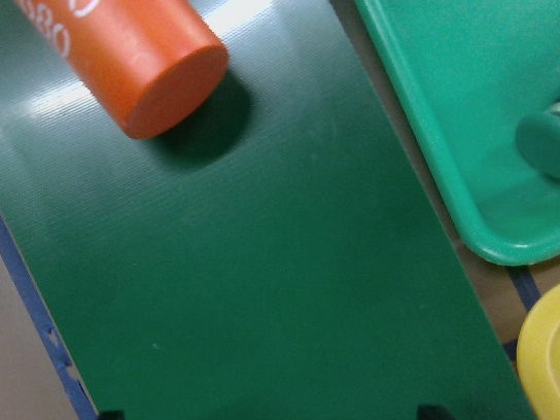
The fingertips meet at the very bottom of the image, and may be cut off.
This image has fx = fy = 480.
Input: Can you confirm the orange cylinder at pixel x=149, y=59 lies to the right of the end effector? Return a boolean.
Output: False
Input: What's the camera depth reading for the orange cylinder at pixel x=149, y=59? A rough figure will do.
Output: About 14cm.
